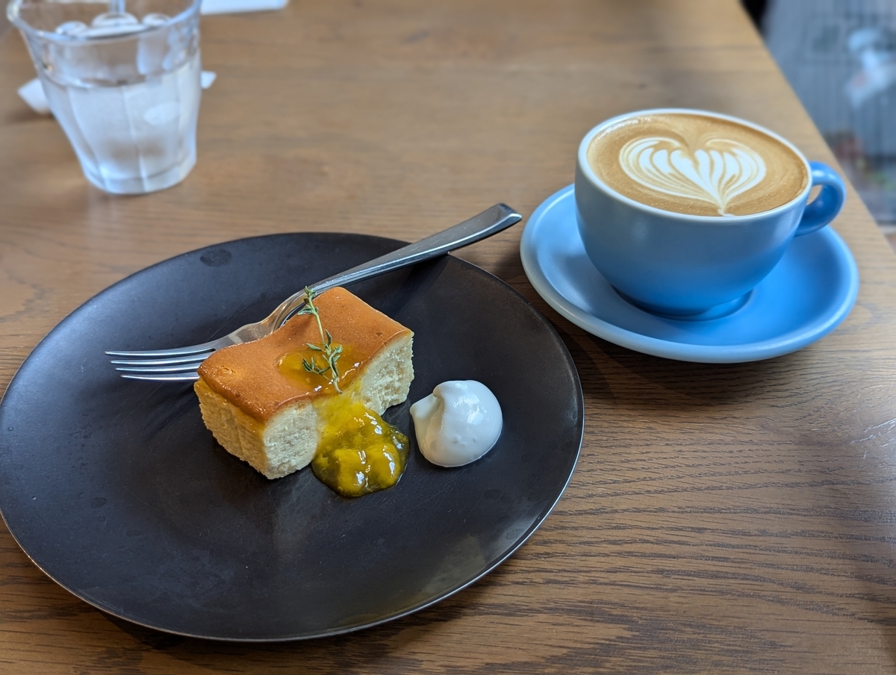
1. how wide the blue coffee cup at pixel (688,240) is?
I'd put it at 4.2 in.
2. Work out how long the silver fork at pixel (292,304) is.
Estimated 7.1 in.
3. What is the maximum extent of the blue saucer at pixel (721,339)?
Somewhere around 5.6 in.
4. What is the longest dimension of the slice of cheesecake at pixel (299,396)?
3.4 in.
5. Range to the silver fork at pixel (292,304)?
Close to 19.9 in.
